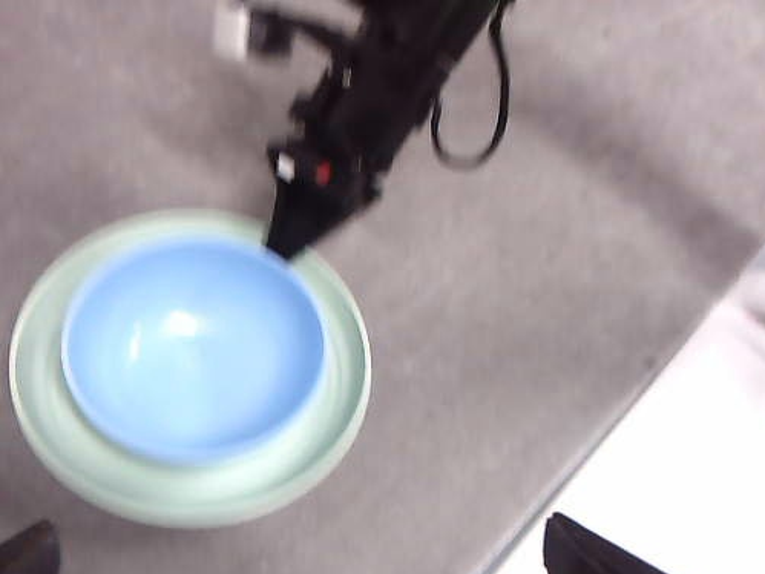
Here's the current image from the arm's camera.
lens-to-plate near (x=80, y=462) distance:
37.1 centimetres
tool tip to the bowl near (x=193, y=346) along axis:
29.9 centimetres
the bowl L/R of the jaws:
left
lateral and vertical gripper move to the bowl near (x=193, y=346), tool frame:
left by 6.9 centimetres / down by 6.5 centimetres
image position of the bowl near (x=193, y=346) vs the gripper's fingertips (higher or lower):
higher
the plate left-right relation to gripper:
left
